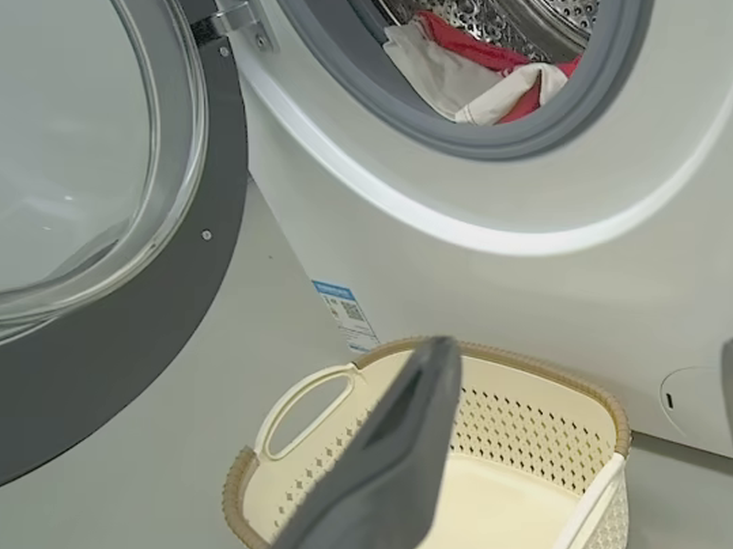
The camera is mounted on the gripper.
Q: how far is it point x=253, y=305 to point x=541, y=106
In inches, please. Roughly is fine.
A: 28
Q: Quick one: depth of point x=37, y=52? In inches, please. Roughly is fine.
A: 21
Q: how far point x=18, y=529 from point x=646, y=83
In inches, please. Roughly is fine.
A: 32
